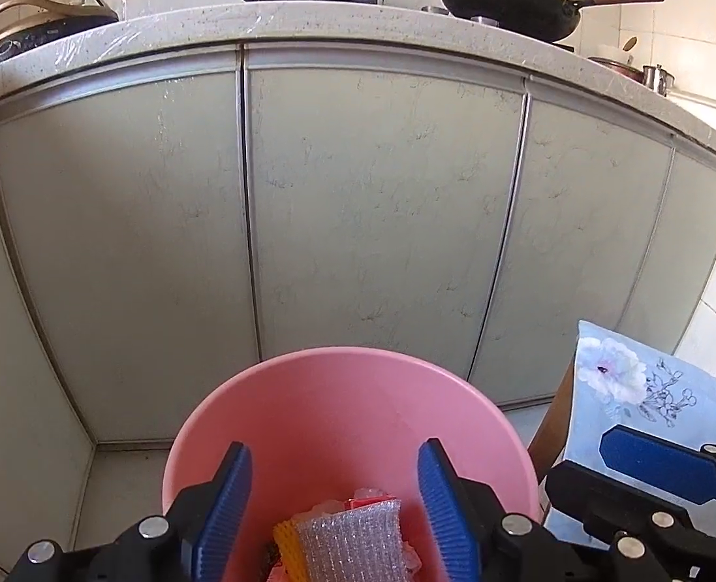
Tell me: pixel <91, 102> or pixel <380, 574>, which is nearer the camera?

Pixel <380, 574>, I think.

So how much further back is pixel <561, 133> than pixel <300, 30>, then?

About 5.6 inches.

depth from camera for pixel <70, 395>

That's 23.2 inches.

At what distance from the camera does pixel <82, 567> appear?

Approximately 2.2 inches.

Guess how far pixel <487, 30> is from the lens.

Estimated at 17.3 inches.

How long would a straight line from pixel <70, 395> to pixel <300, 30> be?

It's about 27.7 inches.

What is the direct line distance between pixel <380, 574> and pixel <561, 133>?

~25.1 inches

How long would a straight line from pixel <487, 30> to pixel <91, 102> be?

Roughly 20.4 inches in a straight line.

